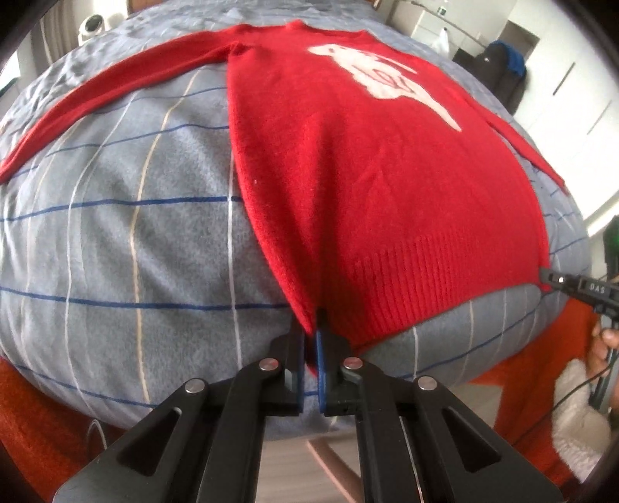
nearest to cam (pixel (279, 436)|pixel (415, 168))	pixel (279, 436)
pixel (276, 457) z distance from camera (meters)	0.436
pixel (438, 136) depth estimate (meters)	0.156
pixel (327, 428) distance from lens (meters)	0.109
